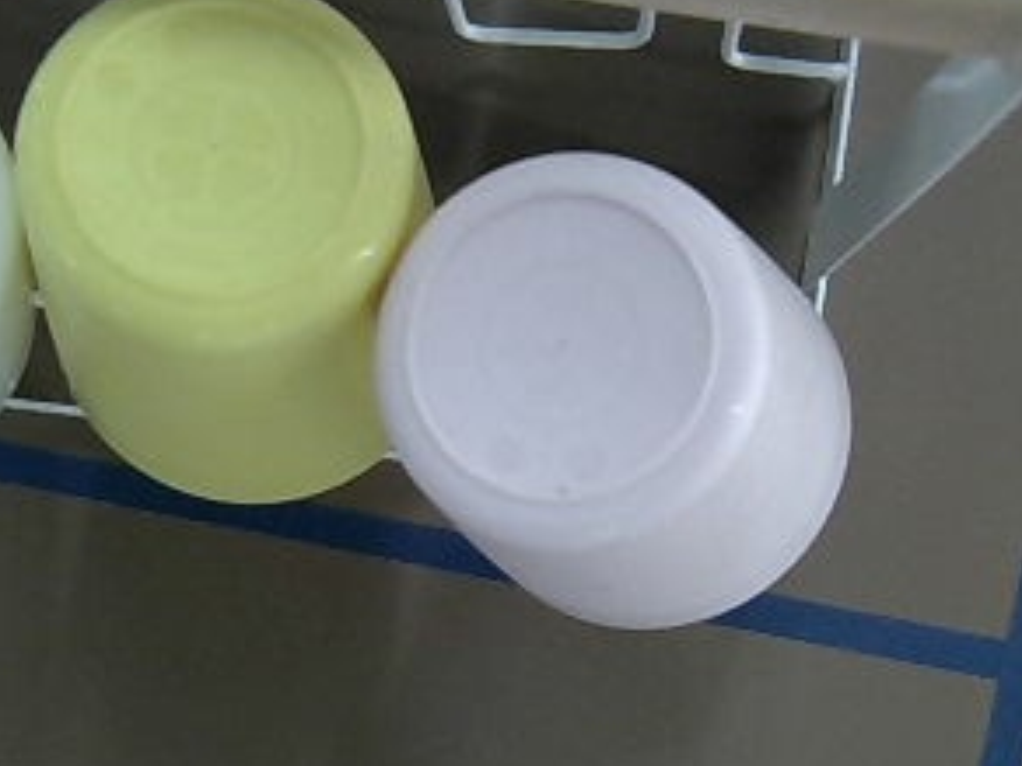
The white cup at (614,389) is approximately 6 centimeters in width.
